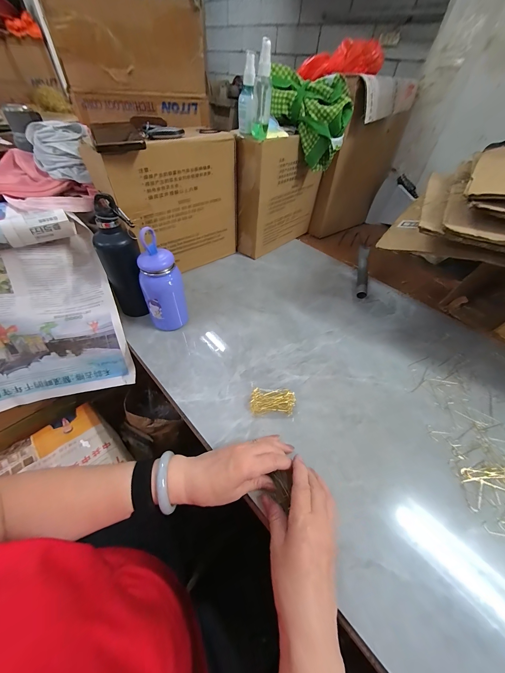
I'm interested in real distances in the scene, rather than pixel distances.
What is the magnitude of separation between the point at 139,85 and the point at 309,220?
1.854 feet

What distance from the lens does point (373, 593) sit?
26.5 centimetres

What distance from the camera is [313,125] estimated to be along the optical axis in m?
0.560

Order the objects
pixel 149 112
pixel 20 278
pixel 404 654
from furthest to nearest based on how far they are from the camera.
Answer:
1. pixel 149 112
2. pixel 20 278
3. pixel 404 654

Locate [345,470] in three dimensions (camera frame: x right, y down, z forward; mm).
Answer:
(132, 190, 347)

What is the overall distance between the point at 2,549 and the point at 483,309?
3.110ft

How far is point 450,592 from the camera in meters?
0.271

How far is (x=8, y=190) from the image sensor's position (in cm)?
48.2

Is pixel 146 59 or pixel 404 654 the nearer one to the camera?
pixel 404 654

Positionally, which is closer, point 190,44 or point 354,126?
point 190,44

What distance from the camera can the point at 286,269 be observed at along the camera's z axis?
27.09 inches

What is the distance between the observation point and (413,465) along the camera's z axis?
1.173ft

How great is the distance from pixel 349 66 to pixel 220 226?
49.8cm

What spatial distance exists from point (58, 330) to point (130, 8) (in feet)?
2.142

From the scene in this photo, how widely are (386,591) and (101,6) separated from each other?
104.6 centimetres

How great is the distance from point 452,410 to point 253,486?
0.372 meters

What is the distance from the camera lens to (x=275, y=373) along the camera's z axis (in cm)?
45.0

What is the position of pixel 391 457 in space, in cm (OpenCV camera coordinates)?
(20.6, 18.0, 36.3)

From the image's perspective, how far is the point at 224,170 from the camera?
0.556 metres

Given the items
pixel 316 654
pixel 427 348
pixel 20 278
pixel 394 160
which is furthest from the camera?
pixel 394 160

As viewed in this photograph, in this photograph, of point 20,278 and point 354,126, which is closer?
point 20,278

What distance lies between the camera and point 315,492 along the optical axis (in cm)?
28.5

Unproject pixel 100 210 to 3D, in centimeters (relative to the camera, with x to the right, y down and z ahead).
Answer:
(-24.5, -20.3, 39.4)
